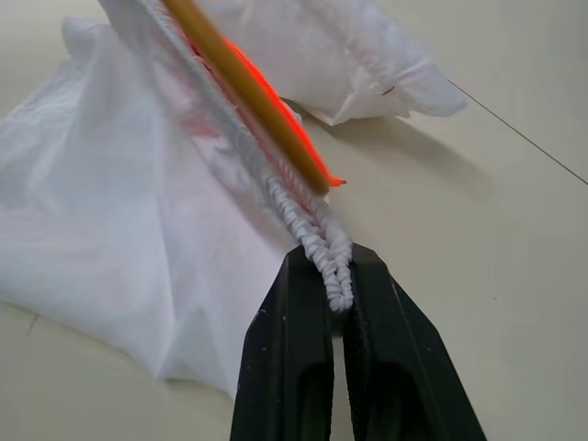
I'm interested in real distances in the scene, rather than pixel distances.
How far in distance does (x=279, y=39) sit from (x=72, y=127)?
0.457ft

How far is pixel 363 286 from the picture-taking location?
0.223 ft

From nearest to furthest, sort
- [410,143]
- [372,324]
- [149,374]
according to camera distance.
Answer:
1. [372,324]
2. [149,374]
3. [410,143]

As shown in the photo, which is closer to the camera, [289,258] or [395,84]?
[289,258]

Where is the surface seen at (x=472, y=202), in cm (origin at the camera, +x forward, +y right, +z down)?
(21.3, 10.8, -1.0)

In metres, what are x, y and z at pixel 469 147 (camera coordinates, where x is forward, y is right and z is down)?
(0.237, 0.118, -0.047)

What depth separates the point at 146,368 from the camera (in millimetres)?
158

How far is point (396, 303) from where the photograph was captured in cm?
6.6

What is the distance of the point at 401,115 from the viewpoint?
0.718 ft

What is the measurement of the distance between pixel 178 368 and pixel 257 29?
0.188 m

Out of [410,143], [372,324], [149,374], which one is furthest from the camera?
[410,143]

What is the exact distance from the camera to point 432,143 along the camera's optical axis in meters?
0.235

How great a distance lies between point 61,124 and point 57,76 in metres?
0.051

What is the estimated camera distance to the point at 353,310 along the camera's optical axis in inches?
2.60

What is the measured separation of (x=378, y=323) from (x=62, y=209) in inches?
7.88

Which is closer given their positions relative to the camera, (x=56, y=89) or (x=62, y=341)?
(x=62, y=341)

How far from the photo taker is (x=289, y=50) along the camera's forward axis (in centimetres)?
21.1

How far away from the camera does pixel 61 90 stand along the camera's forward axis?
0.247 metres

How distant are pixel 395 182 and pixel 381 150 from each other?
0.99 inches

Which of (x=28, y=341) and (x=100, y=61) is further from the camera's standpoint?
(x=100, y=61)

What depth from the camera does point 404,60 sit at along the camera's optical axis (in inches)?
7.82

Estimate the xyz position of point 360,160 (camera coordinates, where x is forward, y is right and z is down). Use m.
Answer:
(0.223, 0.043, -0.036)

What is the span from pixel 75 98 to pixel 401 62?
8.29 inches
